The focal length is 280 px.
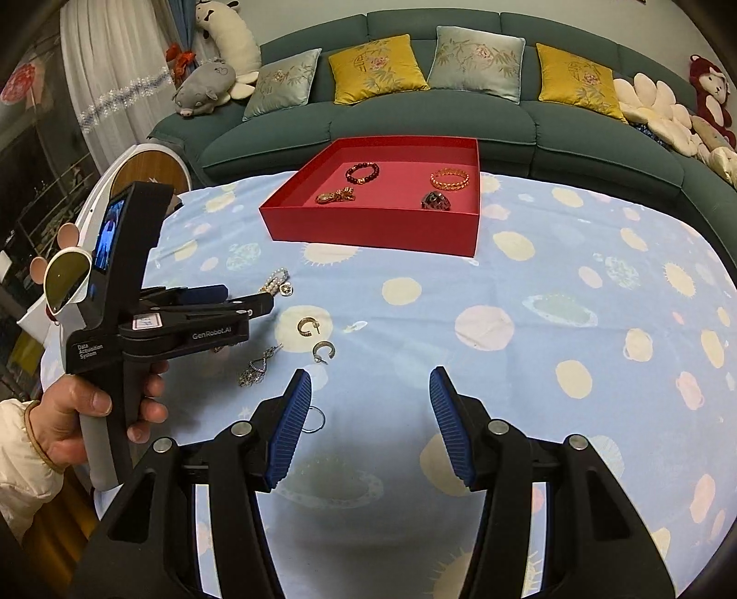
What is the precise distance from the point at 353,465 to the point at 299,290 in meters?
0.170

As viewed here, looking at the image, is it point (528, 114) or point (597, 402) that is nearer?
point (597, 402)

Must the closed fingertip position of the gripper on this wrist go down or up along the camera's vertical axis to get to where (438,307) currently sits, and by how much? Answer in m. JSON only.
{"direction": "up", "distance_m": 0.030}

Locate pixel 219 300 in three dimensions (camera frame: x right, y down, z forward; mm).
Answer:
(-147, 1, 252)

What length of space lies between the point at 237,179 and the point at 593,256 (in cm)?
133.8

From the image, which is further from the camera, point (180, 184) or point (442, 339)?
point (180, 184)

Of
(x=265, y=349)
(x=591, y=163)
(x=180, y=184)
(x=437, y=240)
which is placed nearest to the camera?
(x=265, y=349)

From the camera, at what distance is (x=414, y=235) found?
0.266 metres

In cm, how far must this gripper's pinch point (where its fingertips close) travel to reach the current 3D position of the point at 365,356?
8.1

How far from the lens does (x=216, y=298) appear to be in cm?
24.9

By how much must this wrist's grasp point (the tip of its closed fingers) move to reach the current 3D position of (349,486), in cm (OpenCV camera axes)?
(-1.3, 7.9, 1.8)

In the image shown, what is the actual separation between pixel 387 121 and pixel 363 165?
1.699ft

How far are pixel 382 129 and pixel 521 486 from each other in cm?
97.6

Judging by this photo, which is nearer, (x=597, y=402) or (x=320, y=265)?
(x=597, y=402)

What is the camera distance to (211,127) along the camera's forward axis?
1079 mm

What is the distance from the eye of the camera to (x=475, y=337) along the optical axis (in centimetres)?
20.4

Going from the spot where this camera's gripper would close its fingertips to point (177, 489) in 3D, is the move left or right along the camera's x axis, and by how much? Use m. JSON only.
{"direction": "left", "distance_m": 0.052}

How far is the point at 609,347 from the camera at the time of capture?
0.169 m

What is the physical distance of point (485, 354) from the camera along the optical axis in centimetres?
19.3

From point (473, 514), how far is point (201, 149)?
61.22 inches

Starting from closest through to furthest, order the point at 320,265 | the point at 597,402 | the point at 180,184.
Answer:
the point at 597,402 < the point at 320,265 < the point at 180,184

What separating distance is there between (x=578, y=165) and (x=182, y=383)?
1.085 meters

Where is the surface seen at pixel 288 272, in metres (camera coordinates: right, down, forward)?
(-0.084, -0.028, 0.289)

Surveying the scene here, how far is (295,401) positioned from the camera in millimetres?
96

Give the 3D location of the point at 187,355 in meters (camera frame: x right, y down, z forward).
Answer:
(-0.179, 0.056, 0.235)

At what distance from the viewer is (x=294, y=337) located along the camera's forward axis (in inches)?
9.14

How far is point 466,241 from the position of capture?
250 mm
